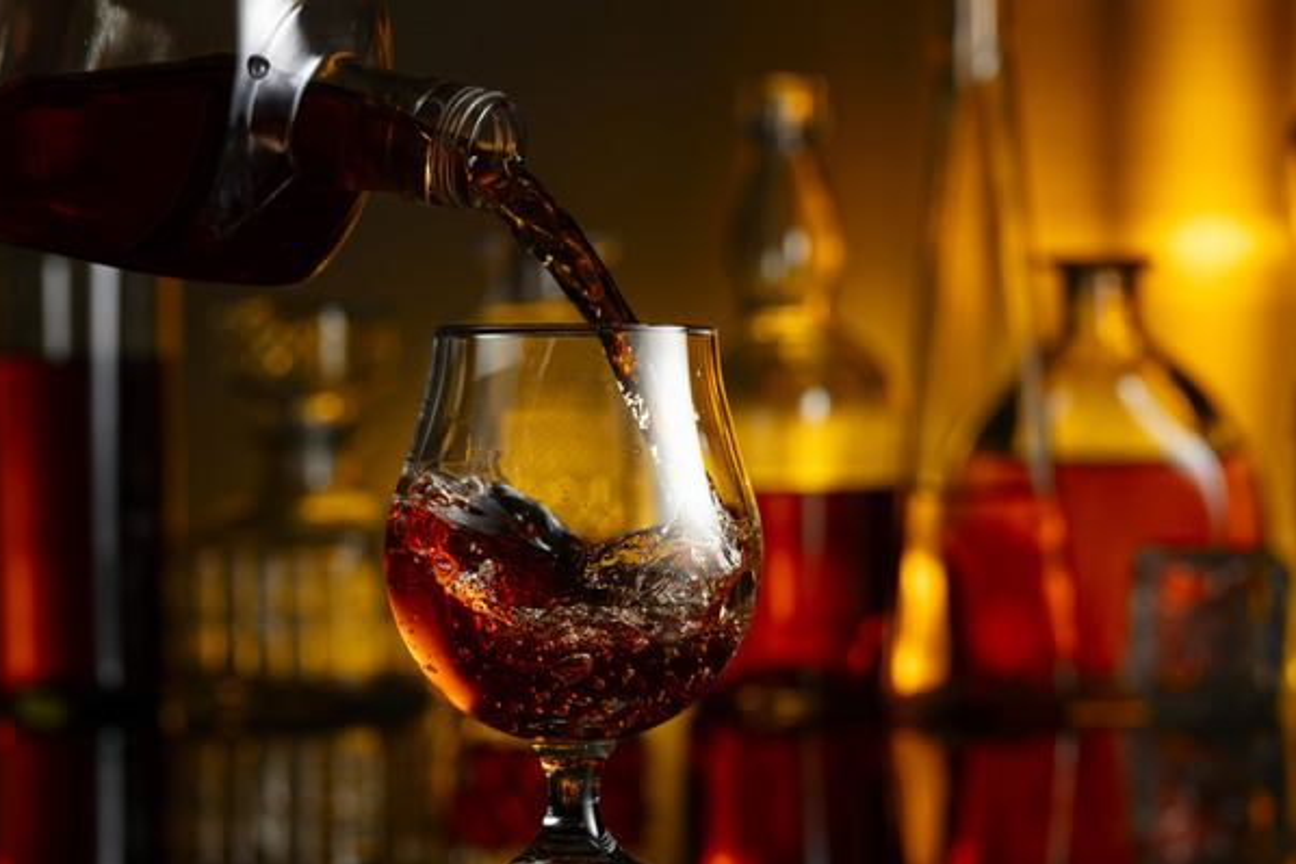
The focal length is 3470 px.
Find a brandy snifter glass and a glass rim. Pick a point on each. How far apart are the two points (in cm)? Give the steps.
Brandy snifter glass: pixel (573, 590), depth ≈ 84.9 cm
Glass rim: pixel (564, 330), depth ≈ 85.7 cm
Gap across the image ≈ 6.4 cm
Depth gap = 85.7 − 84.9 = 0.8 cm
Distance = √(gap across the image² + depth gap²) = √(6.4² + 0.8²) = 6.4 cm
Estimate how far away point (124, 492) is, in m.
1.228
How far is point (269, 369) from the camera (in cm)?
124.9
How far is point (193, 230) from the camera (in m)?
0.925
